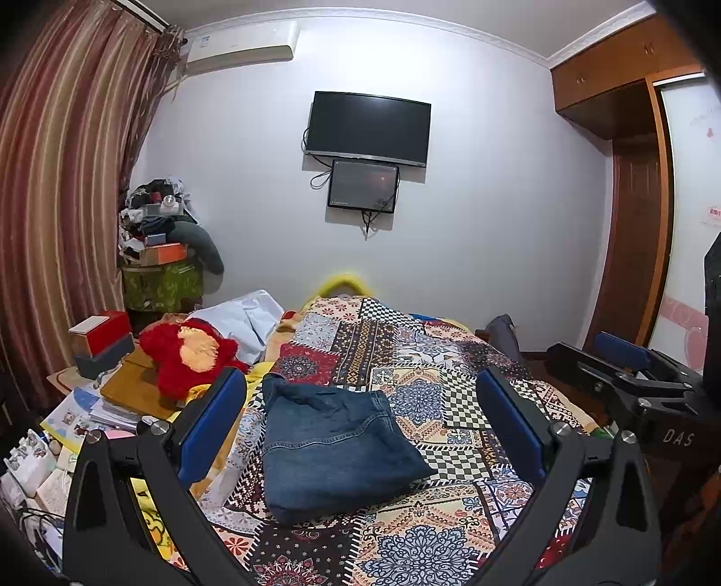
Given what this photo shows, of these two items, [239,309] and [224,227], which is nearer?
[239,309]

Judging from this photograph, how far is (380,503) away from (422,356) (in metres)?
0.452

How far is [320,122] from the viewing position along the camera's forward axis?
1484mm

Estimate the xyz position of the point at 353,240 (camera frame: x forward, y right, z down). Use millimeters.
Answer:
(1753, -52, -315)

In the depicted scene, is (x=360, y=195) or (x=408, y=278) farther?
(x=408, y=278)

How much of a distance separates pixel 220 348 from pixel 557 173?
2.393 metres

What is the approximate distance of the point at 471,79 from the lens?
1.443 metres

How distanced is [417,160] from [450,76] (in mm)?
763

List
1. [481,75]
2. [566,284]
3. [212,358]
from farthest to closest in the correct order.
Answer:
[566,284] → [481,75] → [212,358]

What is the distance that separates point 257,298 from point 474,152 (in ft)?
5.304

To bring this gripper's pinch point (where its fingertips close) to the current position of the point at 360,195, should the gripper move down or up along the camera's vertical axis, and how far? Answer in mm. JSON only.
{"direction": "up", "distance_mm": 604}

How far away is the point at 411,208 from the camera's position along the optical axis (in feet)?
5.581

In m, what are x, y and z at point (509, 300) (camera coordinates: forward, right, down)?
(1.875, 1.109, 0.080)

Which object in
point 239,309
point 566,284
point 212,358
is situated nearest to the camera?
point 212,358

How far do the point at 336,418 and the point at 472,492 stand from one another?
0.262 metres

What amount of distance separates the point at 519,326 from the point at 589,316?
800mm

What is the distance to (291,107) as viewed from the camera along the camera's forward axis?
150.6 cm

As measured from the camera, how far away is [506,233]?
5.722 ft

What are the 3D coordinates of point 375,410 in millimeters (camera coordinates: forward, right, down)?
(432, 22, 201)

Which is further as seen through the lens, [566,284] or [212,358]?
[566,284]

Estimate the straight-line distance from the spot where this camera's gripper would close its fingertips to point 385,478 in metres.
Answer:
0.284

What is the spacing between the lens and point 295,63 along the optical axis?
1.410m

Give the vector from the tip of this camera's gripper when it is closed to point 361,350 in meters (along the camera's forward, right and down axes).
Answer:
(0.694, -0.003, 0.147)

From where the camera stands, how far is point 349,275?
1.807 meters

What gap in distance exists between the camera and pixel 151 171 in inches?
61.31

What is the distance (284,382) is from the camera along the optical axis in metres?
0.507

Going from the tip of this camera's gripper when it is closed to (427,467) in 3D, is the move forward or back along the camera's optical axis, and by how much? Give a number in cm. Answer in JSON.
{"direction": "forward", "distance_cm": 19.1}
